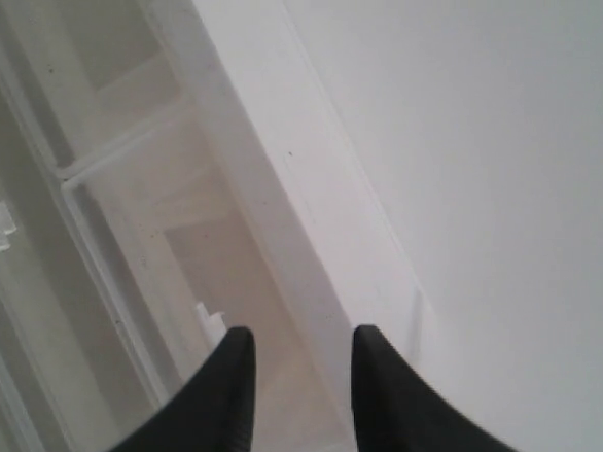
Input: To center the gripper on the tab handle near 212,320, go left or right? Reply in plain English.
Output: Left for the tab handle near 212,320.
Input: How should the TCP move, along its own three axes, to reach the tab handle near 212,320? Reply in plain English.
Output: It's 3.9 centimeters left, 4.0 centimeters down and 8.5 centimeters forward in the gripper's frame.
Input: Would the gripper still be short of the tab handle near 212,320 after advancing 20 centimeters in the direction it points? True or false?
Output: false
